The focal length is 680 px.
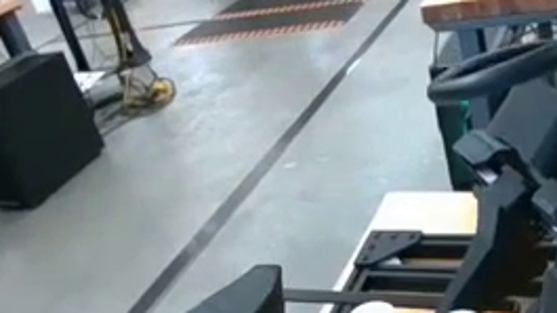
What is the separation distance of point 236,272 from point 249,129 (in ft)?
3.64

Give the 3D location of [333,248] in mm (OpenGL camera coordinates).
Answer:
(184, -305, -2228)

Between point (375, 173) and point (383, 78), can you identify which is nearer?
point (375, 173)

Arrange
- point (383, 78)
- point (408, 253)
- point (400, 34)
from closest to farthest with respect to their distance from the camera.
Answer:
point (408, 253)
point (383, 78)
point (400, 34)

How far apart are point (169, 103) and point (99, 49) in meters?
0.97

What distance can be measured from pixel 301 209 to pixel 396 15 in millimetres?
2001

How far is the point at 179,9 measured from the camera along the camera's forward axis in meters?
5.51

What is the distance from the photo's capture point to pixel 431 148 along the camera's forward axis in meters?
2.61

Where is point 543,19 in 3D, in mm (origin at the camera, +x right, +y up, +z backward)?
(581, 300, -1442)

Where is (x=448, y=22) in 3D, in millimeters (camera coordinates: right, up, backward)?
(391, 307, -1530)

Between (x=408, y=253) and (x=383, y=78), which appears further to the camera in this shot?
(x=383, y=78)

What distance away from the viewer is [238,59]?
4176mm

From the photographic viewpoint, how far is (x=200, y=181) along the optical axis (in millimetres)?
2944

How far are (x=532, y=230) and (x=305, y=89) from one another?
319.1cm

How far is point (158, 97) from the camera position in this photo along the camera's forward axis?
3899mm

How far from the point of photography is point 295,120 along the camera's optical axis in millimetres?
3190

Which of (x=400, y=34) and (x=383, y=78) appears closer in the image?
(x=383, y=78)

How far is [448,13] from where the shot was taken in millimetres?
1522

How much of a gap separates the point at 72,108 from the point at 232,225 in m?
1.24

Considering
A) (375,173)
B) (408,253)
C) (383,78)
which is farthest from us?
(383,78)

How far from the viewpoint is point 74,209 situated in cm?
303.9

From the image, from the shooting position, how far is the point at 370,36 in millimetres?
3912

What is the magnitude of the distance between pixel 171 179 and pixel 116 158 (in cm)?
50.3
